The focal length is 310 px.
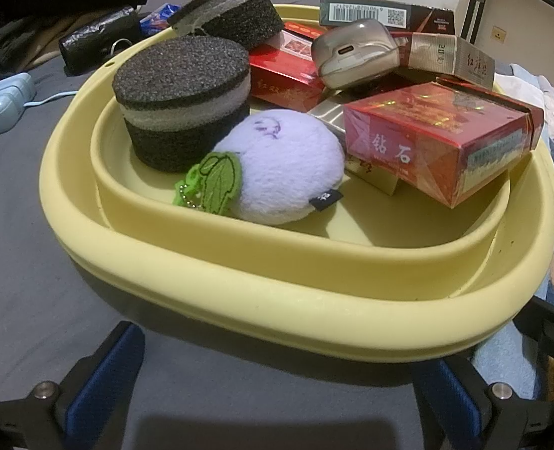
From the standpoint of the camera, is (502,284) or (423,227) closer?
(502,284)

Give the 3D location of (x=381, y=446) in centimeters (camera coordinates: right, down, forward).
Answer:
(3.6, 7.4, 8.0)

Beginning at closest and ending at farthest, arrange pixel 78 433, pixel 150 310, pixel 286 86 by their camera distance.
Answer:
pixel 78 433, pixel 150 310, pixel 286 86

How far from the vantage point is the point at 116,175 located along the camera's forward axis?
13.1 centimetres

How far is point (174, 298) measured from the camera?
0.236ft

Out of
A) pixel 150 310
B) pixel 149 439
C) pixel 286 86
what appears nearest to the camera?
pixel 149 439

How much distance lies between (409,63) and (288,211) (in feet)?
0.340

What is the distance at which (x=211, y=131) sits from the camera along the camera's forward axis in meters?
0.124

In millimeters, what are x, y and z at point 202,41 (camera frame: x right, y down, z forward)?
(-37, -92, 131)

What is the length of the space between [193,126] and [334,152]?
0.189 feet

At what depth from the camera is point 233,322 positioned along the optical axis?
71mm

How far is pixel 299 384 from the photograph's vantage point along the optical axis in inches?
3.70

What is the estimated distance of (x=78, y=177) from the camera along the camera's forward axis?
11.4 centimetres

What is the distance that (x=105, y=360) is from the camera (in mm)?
76

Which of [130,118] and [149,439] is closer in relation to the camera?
[149,439]

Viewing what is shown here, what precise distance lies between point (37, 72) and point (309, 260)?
37.7cm

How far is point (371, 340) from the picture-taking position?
0.205 ft

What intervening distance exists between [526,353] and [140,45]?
0.289m

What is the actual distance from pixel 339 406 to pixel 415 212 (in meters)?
0.084

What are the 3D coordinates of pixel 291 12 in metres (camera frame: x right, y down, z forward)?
(0.012, -0.180, 0.216)

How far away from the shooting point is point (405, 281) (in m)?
0.082

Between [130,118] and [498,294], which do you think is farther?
[130,118]

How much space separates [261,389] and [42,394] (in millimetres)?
70
